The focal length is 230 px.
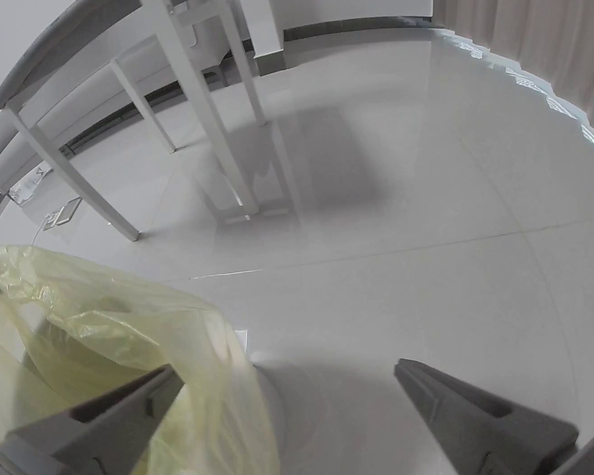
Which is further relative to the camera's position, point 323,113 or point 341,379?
point 323,113

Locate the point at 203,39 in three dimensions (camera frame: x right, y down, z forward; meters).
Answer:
(-0.388, -0.847, 0.774)

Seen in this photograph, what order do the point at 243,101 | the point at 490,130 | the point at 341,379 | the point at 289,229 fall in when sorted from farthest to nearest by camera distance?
the point at 243,101 > the point at 490,130 > the point at 289,229 > the point at 341,379

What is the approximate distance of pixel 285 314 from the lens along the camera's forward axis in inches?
13.51

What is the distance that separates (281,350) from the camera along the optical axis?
313 millimetres

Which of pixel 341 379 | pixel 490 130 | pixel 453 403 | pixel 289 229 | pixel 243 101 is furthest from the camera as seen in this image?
pixel 243 101

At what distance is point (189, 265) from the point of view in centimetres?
43.4

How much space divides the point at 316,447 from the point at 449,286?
0.968ft

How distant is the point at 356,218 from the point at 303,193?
0.419 feet

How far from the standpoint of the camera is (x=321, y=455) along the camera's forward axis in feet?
0.734

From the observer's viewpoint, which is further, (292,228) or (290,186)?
(290,186)

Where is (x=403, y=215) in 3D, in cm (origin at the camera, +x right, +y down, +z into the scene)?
(19.1, -4.1, 40.0)

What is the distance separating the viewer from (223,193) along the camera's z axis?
21.04 inches

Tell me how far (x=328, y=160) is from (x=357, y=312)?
34.7 cm

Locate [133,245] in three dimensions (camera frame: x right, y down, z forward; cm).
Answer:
(-41.0, 1.6, 50.8)

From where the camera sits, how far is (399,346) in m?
0.285

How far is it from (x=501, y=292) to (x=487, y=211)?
162 millimetres

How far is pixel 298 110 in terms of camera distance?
0.694 metres

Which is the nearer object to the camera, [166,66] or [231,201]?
[231,201]

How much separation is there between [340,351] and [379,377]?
64 millimetres

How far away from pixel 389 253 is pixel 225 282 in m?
0.283

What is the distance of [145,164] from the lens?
28.98 inches

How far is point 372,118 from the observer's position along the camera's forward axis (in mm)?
595
